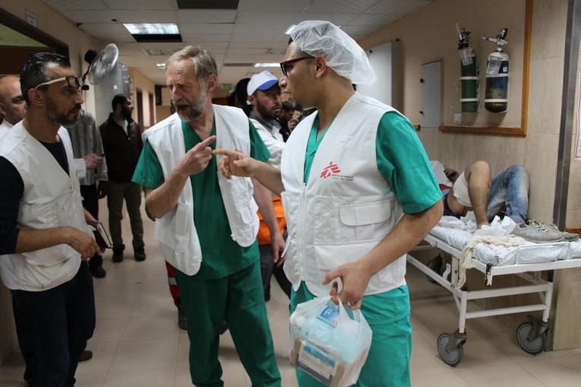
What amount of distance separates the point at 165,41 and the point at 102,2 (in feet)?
7.23

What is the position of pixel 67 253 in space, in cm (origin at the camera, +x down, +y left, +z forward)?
(23, 84, 174)

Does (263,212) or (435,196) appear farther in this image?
(263,212)

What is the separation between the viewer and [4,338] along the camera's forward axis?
2.60 m

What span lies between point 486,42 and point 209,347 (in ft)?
9.80

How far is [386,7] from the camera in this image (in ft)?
15.4

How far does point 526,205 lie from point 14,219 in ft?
9.22

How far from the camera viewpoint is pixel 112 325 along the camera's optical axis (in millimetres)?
3154

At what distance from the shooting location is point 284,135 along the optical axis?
356 cm

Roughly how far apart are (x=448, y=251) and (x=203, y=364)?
5.39ft

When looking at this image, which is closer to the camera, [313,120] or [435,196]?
[435,196]

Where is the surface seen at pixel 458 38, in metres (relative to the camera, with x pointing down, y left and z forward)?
(-1.30, -1.40, 3.83)

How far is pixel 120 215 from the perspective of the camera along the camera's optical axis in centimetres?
454

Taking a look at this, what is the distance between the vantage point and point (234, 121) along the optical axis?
73.5 inches

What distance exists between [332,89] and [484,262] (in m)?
1.58

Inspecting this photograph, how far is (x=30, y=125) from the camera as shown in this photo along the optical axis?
1693 millimetres

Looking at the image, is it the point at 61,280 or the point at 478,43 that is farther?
the point at 478,43

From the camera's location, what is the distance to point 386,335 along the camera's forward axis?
4.28 ft

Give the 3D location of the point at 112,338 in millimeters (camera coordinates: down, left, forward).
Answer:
(940, 1153, 2967)

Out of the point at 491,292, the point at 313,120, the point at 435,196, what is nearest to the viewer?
the point at 435,196

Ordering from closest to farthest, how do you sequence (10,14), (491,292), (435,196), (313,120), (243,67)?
(435,196), (313,120), (491,292), (10,14), (243,67)

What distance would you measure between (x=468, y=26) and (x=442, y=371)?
8.84ft

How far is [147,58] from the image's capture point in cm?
824
